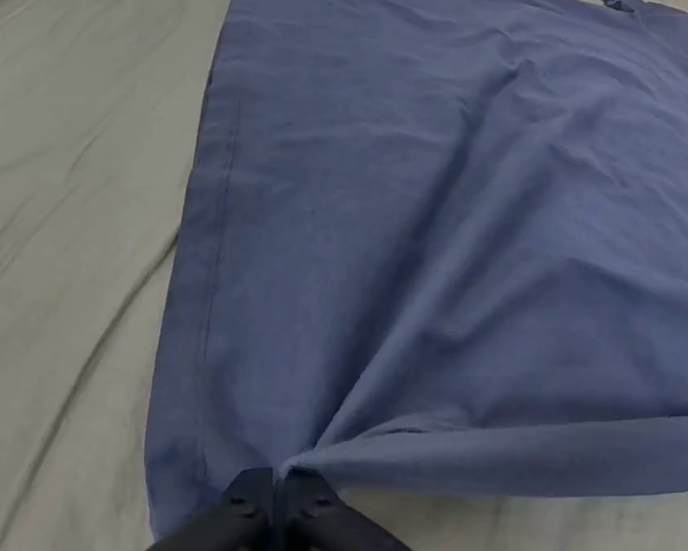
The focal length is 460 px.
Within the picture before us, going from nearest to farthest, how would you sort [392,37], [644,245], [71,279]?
[71,279]
[644,245]
[392,37]

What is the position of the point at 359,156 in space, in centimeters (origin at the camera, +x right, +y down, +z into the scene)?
(0.9, -6.1, 23.6)

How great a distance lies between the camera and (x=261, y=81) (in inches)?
10.50

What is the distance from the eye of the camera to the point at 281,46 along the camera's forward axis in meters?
0.293

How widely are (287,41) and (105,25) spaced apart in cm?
15.7

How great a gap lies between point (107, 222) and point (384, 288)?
0.432 feet

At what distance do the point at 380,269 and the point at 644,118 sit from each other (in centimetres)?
27.8

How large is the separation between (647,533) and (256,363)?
180 millimetres

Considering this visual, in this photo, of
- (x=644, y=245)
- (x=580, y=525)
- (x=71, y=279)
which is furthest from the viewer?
(x=644, y=245)

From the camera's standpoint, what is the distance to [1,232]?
18.5cm

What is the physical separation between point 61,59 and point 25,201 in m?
0.152

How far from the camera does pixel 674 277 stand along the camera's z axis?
0.217 m

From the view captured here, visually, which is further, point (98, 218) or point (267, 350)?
point (98, 218)

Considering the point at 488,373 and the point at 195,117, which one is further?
the point at 195,117

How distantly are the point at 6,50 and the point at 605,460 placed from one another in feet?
1.552

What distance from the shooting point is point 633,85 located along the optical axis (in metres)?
0.338

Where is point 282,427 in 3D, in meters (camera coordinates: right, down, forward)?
(-0.020, 0.053, 0.155)

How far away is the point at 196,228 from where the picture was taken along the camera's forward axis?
20.0cm

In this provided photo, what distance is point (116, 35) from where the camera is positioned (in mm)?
296

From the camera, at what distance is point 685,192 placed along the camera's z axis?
0.876ft

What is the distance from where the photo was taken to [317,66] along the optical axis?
28.3 cm

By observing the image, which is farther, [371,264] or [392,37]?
[392,37]

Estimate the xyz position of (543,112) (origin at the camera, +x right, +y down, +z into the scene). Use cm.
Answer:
(13.7, -10.8, 28.4)
